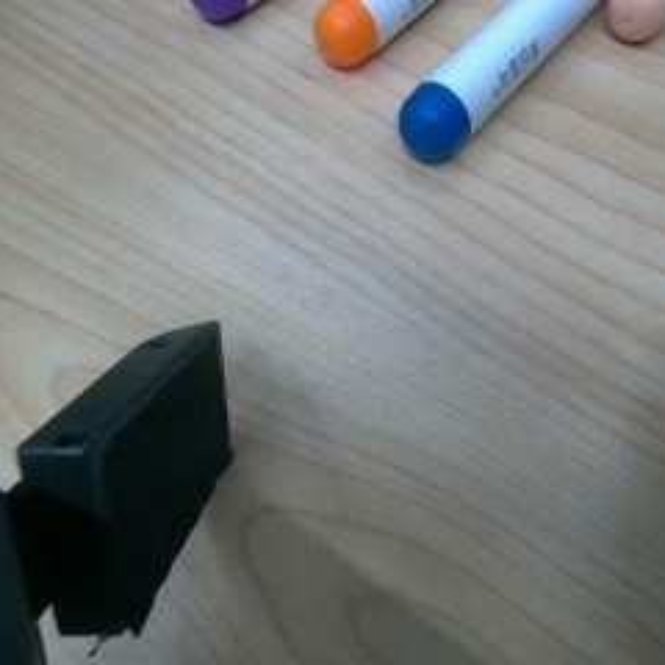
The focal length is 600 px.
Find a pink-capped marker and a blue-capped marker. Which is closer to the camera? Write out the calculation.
Pink-capped marker: pixel (644, 29), depth ≈ 14.3 cm
Blue-capped marker: pixel (450, 103), depth ≈ 12.2 cm
Comparison: 12.2 < 14.3
Closer: blue-capped marker
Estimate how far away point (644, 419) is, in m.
0.105
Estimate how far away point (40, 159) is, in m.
0.133
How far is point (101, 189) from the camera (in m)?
0.129
